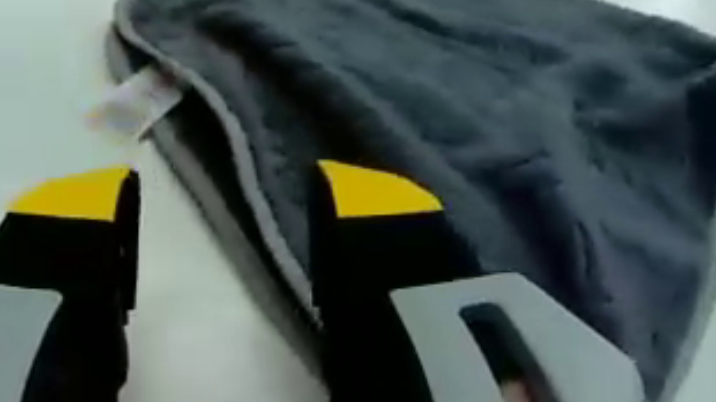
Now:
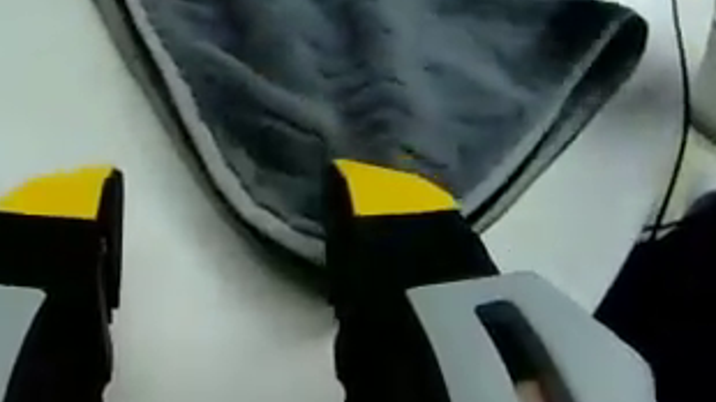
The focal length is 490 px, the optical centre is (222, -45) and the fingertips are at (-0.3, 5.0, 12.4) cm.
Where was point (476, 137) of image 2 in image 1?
[665, 320]
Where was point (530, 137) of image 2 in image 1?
[705, 292]
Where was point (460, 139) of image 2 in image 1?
[653, 327]
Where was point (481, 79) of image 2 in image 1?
[657, 242]
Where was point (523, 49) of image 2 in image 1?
[680, 181]
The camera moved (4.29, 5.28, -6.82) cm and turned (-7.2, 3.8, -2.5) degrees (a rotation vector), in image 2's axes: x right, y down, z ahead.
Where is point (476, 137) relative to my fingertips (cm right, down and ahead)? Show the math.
In image 1: (665, 320)
Lens distortion: too large to triangulate
Depth ≈ 17.0 cm
Right of the camera ≈ 10.3 cm
Down from the camera ≈ 7.4 cm
From the fingertips = (right, down, depth) − fingertips = (10.3, 7.4, 17.0) − (-0.3, 5.0, 12.4) = (10.6, 2.4, 4.6) cm
Between the fingers? no
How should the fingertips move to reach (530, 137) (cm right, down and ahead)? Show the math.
In image 1: (705, 292)
Lens distortion: too large to triangulate
Depth ≈ 17.3 cm
Right of the camera ≈ 13.5 cm
Down from the camera ≈ 8.0 cm
From the fingertips = (right, down, depth) − fingertips = (13.5, 8.0, 17.3) − (-0.3, 5.0, 12.4) = (13.8, 3.0, 4.9) cm
Between the fingers? no
